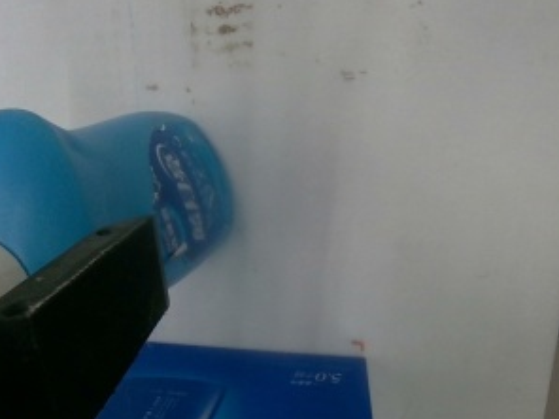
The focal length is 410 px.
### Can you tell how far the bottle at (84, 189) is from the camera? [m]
about 0.137 m

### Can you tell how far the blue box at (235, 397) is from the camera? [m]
about 0.252 m

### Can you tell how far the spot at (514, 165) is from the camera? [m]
about 0.254 m

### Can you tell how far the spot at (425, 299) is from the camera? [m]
about 0.280 m

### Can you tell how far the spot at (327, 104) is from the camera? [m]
about 0.263 m

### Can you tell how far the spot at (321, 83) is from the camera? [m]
about 0.261 m

